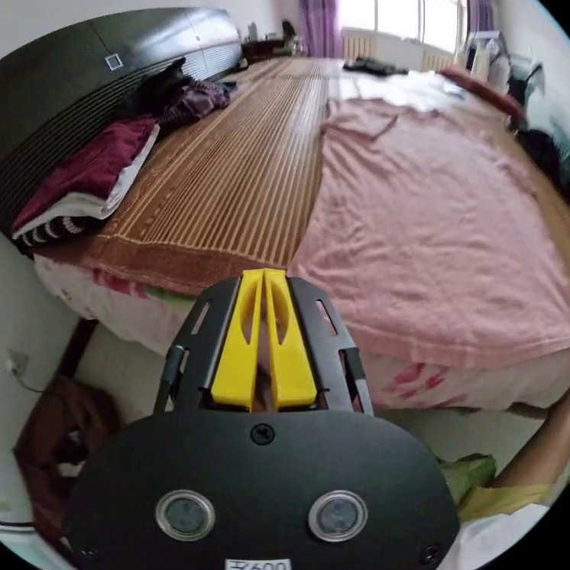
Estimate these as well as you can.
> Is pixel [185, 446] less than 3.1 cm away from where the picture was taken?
No.
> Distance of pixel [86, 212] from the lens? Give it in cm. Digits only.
29.9
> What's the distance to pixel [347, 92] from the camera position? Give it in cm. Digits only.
67.1
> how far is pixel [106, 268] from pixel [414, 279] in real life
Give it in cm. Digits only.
50.4
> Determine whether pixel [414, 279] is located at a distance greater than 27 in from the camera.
No.
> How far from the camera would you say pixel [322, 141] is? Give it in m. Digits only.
0.463
